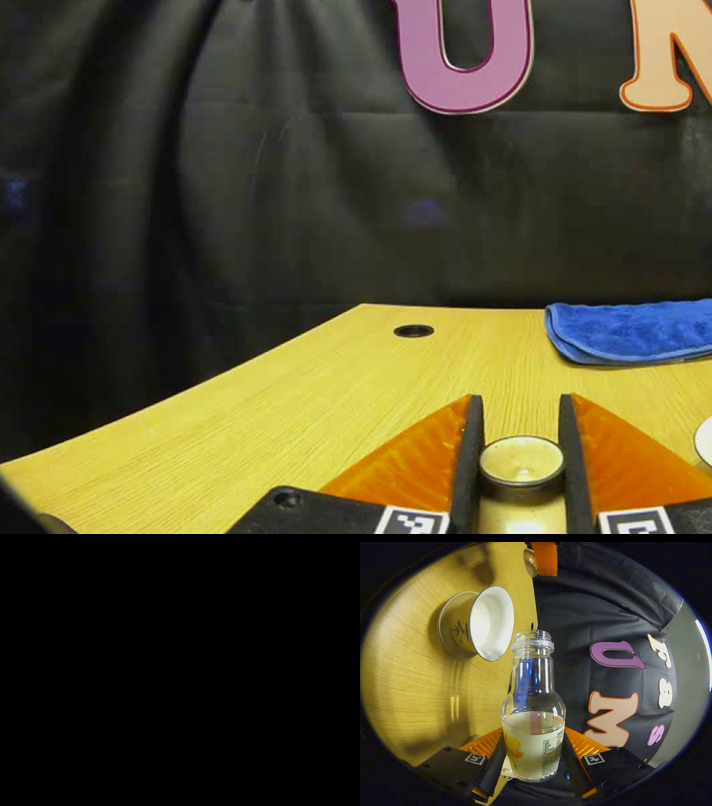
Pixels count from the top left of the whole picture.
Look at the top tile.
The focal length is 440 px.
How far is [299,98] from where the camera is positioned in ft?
2.249

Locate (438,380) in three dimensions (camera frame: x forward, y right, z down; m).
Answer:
(0.409, 0.074, 0.129)

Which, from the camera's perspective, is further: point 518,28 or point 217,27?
point 217,27

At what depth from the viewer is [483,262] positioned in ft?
2.120

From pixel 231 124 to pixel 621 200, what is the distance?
2.078ft

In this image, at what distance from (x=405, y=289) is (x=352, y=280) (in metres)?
0.093

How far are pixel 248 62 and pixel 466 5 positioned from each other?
14.91 inches

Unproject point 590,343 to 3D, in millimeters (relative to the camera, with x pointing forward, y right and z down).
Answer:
(385, 230, 96)

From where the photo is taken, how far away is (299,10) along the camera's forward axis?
650mm

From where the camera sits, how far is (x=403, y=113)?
647mm

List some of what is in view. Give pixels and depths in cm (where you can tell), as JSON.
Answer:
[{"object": "wooden table", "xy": [296, 407], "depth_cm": 37.0}, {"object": "folded blue cloth", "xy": [665, 322], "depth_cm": 38.4}, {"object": "teacup lid", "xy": [519, 466]}]

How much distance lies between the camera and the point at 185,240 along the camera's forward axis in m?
0.659

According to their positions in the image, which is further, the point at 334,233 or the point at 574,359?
the point at 334,233

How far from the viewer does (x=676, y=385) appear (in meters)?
0.294

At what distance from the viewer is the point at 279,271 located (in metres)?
0.737

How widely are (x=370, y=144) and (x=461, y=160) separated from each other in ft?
0.506

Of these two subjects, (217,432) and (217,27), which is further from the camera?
(217,27)

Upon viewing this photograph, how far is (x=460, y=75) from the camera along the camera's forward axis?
0.576 metres
